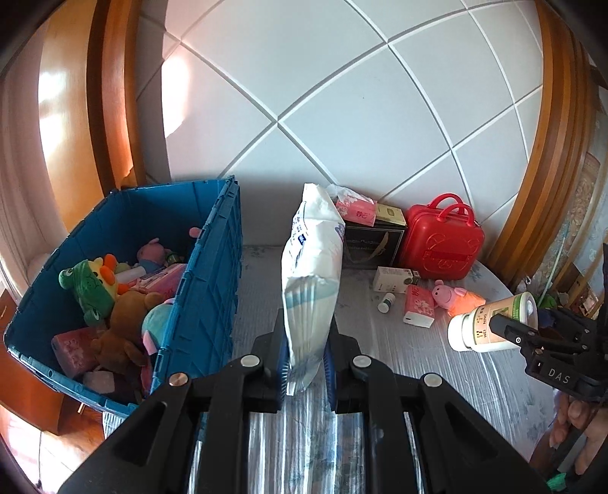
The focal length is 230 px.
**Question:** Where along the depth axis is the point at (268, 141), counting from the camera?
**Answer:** 62.2 centimeters.

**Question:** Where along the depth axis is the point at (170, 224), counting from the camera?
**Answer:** 62.1 centimeters.

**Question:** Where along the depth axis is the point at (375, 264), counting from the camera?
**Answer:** 75.8 centimeters.

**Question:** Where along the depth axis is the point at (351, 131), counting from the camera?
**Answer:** 61.4 centimeters.

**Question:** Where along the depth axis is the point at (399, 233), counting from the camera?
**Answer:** 68.2 centimeters.

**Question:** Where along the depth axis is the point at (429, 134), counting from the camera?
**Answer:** 60.8 centimeters.

